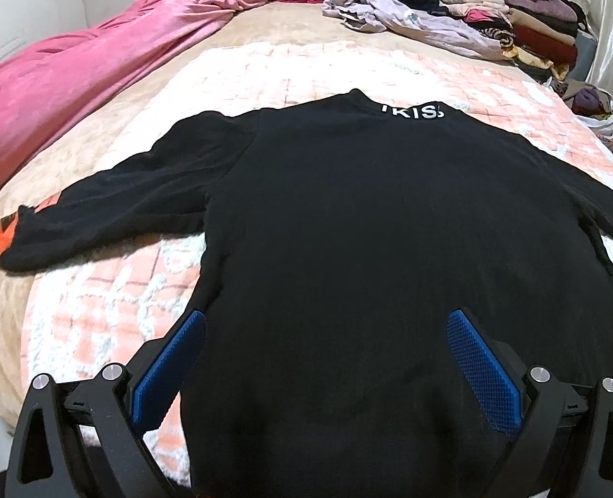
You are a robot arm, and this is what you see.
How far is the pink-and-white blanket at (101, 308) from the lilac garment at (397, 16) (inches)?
Approx. 41.2 inches
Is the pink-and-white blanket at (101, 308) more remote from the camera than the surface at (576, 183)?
No
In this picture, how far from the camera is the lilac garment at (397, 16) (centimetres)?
Approx. 69.9 centimetres
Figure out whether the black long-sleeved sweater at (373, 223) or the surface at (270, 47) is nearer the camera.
The black long-sleeved sweater at (373, 223)
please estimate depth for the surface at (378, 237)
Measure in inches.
Approx. 8.6 inches
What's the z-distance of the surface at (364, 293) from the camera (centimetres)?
Approx. 18.9 centimetres
